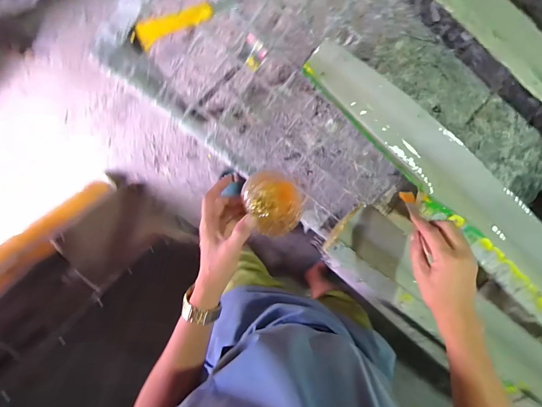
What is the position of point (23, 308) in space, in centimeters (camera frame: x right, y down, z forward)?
(-71.4, 30.4, 91.9)

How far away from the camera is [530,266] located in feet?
1.776

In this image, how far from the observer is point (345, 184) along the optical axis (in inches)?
24.42

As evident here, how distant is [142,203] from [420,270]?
4.043ft

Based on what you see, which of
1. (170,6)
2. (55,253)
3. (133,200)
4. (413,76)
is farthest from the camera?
(133,200)

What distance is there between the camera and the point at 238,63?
56.7 cm

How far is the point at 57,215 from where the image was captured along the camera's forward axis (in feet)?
3.615

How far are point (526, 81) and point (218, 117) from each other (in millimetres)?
519

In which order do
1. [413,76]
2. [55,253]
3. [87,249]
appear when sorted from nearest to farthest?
[413,76] → [55,253] → [87,249]

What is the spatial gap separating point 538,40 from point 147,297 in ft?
3.820

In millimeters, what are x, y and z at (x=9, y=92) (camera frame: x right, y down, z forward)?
(-1161, -494, 1414)

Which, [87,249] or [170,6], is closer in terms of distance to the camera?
[170,6]

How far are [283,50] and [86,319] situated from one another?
80.5 cm

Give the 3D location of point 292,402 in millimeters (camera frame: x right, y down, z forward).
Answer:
(23, 207, 331)

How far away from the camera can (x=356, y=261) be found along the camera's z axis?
1.890 ft

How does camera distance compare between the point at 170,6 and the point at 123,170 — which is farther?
the point at 123,170

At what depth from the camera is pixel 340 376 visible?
39.0 centimetres

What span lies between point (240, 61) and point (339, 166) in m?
0.263

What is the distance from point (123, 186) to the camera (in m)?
1.468

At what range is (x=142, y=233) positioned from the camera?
54.49 inches

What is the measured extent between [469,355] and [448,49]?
496 mm

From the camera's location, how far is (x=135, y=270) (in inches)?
41.72

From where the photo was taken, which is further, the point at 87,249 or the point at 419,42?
the point at 87,249
